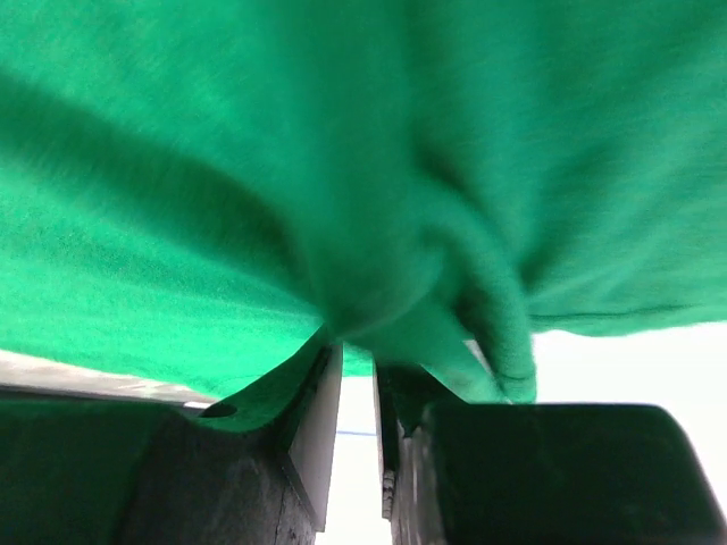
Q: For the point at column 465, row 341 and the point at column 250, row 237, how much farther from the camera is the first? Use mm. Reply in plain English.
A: The point at column 465, row 341 sits 38 millimeters further back.
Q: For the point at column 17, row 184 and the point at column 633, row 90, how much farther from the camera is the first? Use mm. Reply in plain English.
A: The point at column 17, row 184 sits 26 millimeters further back.
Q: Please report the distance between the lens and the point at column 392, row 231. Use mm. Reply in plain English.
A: Its depth is about 114 millimeters.
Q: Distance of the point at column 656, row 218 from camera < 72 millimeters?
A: no
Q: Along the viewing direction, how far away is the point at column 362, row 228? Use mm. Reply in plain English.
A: Approximately 114 millimeters.
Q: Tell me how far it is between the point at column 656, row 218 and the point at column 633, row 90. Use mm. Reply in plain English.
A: Approximately 39 millimeters.
